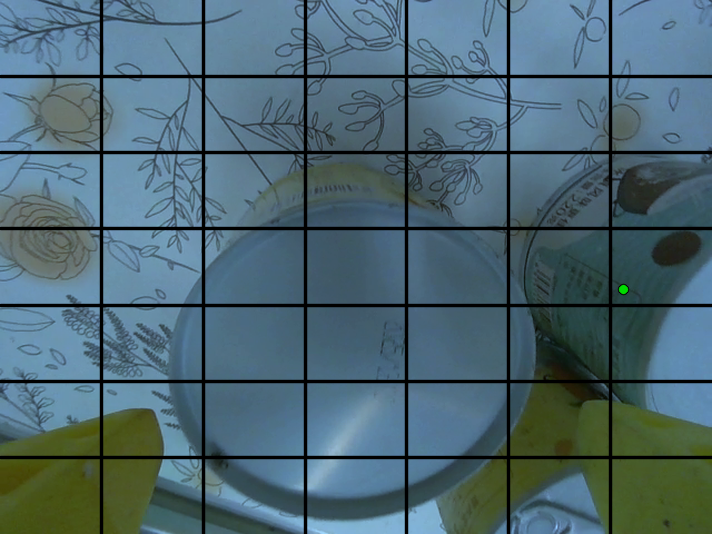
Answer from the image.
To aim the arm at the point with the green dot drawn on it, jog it 6 cm to the right and 2 cm up.
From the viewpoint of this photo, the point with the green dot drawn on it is 11 cm away.
